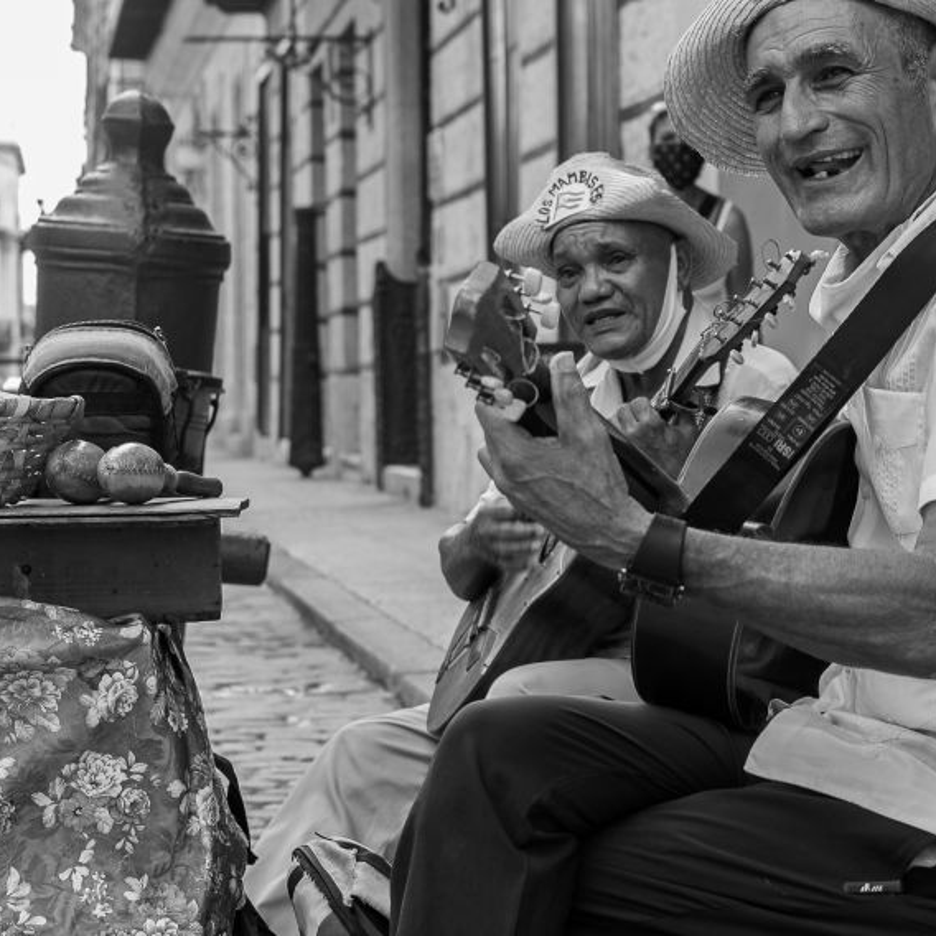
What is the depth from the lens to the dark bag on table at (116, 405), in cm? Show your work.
Edge pixels: (24, 358), (217, 414)
Actual span parallel to the image plane ≈ 34.3 cm
Span in pixels = √((217 - 24)² + (414 - 358)²) = 201 px
Focal length ≈ 2090 px
Distance from the camera = focal length × actual span / span in pixels = 2090 × 34.3 / 201 = 356.7 cm
